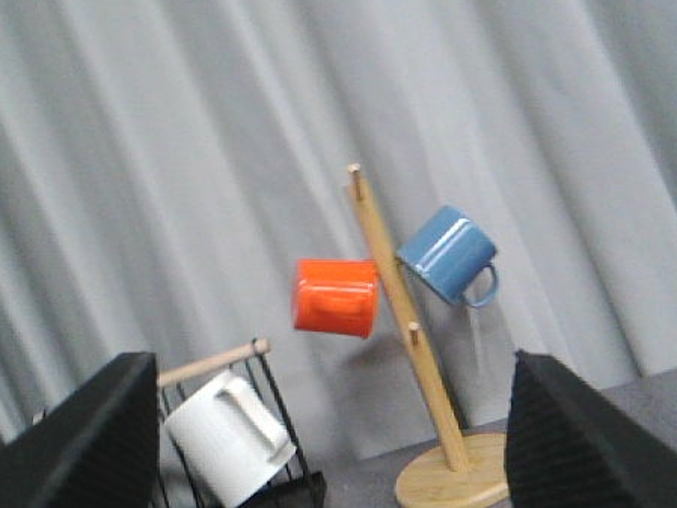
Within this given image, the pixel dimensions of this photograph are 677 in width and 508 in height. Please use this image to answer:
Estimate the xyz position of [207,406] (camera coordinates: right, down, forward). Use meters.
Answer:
(-0.117, 0.136, 0.670)

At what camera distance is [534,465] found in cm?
10.5

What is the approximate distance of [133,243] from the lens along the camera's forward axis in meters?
0.84

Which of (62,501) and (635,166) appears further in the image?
(635,166)

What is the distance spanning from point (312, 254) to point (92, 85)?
30.4 centimetres

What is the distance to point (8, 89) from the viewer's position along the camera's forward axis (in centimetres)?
80.4

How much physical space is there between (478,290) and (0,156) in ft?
1.76

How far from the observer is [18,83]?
816 millimetres

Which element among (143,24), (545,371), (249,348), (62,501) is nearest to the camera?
(62,501)

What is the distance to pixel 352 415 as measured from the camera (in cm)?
84.1

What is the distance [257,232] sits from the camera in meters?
0.82

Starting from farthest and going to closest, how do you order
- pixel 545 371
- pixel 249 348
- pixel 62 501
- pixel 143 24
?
pixel 143 24 → pixel 249 348 → pixel 545 371 → pixel 62 501

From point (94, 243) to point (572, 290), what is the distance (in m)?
0.53

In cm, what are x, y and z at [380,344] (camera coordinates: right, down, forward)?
(4.6, 9.9, 81.6)

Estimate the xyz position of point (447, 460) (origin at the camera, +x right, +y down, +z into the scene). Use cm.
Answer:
(10.5, 19.9, 72.7)

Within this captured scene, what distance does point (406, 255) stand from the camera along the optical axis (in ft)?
2.25

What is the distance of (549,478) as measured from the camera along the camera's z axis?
0.329ft

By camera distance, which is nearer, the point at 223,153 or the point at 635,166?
the point at 635,166

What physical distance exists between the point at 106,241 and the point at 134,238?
0.04m

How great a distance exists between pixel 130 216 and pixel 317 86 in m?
0.26

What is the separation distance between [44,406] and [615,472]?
863 millimetres

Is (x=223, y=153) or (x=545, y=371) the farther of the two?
(x=223, y=153)

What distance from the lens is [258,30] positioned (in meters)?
0.79
